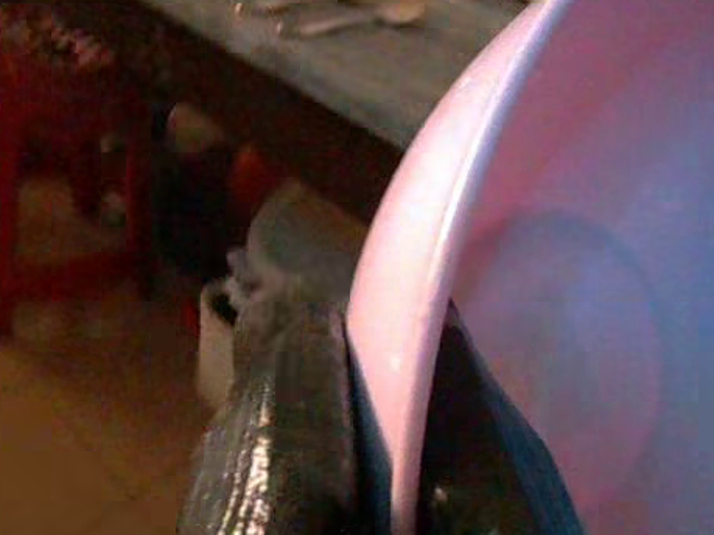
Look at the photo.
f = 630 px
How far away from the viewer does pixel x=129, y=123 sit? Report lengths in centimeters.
90.9
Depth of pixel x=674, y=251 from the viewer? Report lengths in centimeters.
13.6
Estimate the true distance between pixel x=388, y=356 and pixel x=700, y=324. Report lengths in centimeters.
10.3
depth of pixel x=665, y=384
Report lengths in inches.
5.7
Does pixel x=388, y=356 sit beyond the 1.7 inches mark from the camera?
Yep.
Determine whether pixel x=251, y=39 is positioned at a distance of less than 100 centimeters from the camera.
Yep.
